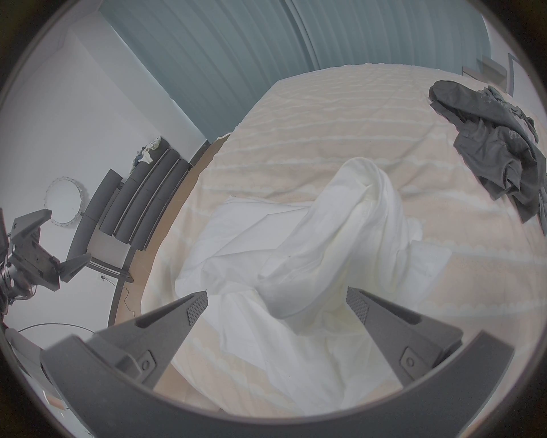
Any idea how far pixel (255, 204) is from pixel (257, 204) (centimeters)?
About 0.4 centimeters.

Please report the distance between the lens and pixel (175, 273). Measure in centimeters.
About 26.5 centimeters.

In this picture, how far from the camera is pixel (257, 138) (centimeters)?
About 41.9 centimeters.

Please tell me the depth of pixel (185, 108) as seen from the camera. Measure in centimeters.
About 140.4 centimeters.

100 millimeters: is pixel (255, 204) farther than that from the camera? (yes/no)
Yes.

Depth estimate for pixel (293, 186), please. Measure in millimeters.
About 260 millimeters.

